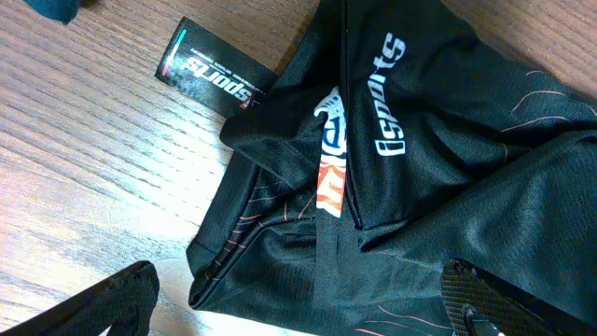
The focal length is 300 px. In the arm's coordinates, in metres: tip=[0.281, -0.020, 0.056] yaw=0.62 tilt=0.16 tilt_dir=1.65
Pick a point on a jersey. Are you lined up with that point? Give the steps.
Jersey: pixel (421, 140)
Spot straight below the gripper: (289, 198)
Offset right in the picture ≈ 0.063 m
Offset up in the picture ≈ 0.030 m
Picture right, in the arm's axes = (cos(yaw), sin(yaw)) = (cos(0.62), sin(0.62)) = (0.814, 0.581)
Picture up, in the arm's axes = (-sin(yaw), cos(yaw)) = (-0.581, 0.814)
Move = offset right × picture right + offset up × picture up = 0.063 × (0.814, 0.581) + 0.030 × (-0.581, 0.814) = (0.034, 0.061) m
New position = tip + move = (0.281, -0.020) + (0.034, 0.061) = (0.315, 0.041) m
Distance to move = √(0.034² + 0.061²) = 0.070 m
Lined up (within 0.02 m)? 0.070 ≥ 0.02, so no
